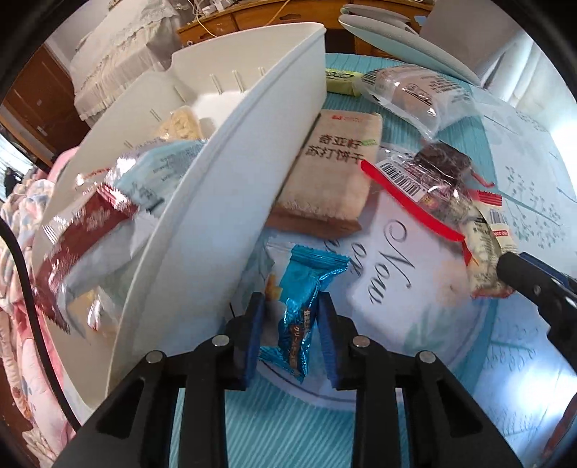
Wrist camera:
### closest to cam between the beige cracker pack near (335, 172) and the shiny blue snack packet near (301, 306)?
It looks like the shiny blue snack packet is nearer.

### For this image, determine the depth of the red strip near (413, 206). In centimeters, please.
Approximately 12.7 centimeters.

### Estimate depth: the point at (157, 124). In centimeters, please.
Its depth is about 23.2 centimeters.

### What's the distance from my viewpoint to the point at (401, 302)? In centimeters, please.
It's roughly 12.0 centimeters from the lens.

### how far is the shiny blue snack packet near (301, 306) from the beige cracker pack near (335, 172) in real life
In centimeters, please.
About 9.1 centimeters, straight-line.

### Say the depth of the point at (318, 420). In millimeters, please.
The camera is 104 millimeters from the point at (318, 420).

